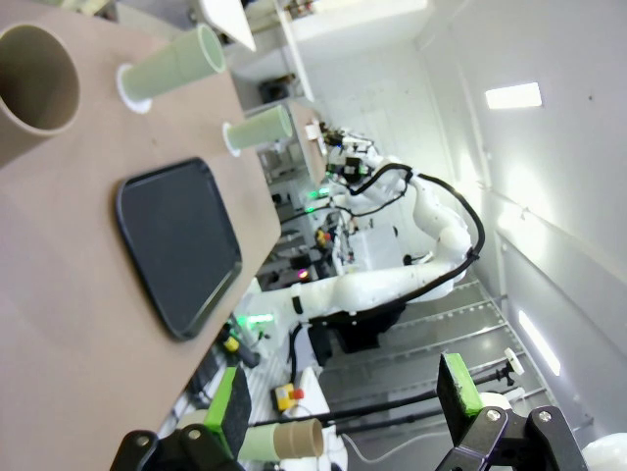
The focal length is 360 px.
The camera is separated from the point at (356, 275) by 1.03 metres.
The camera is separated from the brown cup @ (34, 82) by 0.19 metres.
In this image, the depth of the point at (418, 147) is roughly 4.98 metres.
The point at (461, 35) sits 3.38 metres from the camera.
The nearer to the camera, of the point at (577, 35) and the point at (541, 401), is the point at (577, 35).
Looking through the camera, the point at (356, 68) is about 4.75 metres away.
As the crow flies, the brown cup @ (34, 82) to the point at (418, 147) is 5.25 metres.
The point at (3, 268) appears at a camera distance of 0.24 metres.
